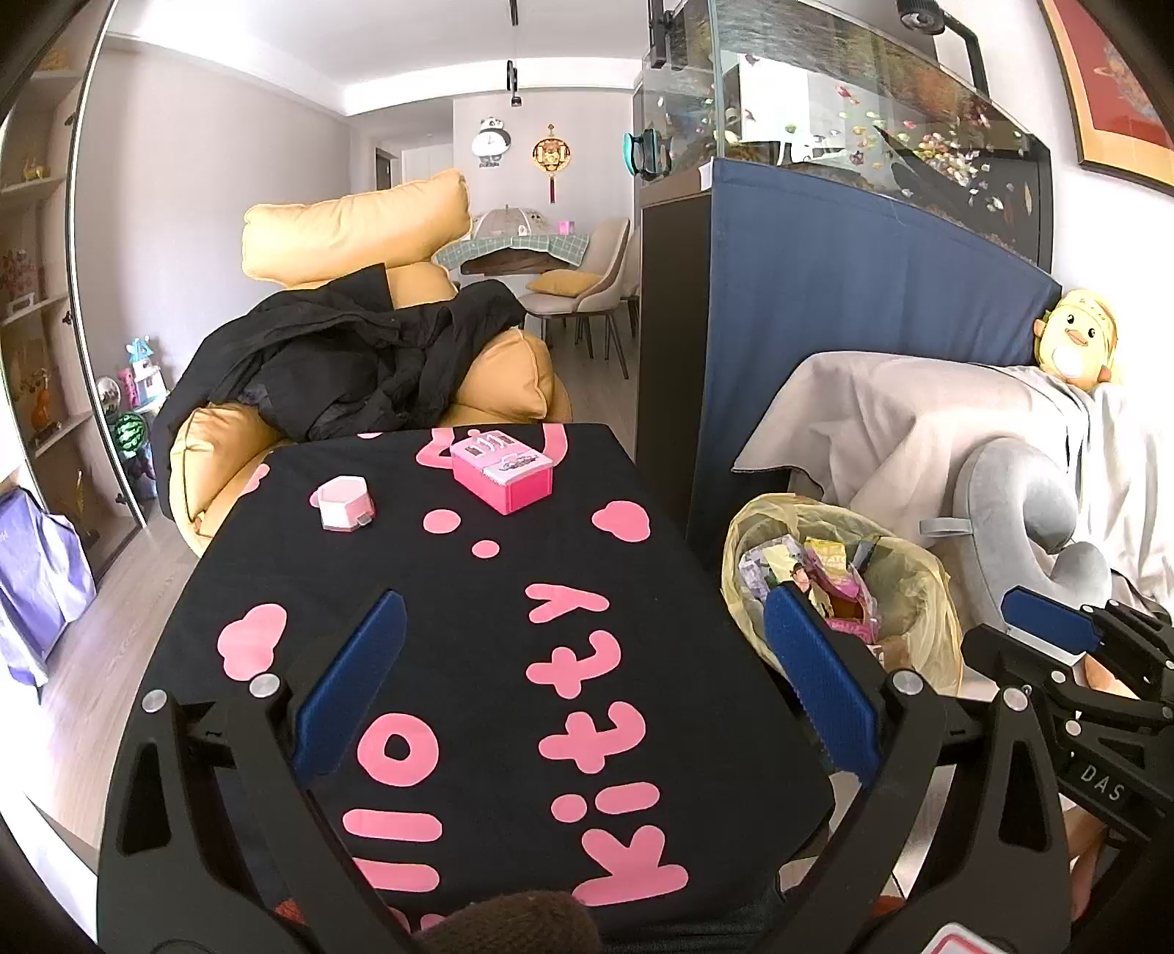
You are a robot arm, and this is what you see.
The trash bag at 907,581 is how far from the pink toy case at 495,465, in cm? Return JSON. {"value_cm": 47.0}
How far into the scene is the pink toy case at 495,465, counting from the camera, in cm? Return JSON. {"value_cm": 49.1}
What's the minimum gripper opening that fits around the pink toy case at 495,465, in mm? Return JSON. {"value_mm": 82}
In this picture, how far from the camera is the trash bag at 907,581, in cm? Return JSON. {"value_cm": 37.4}
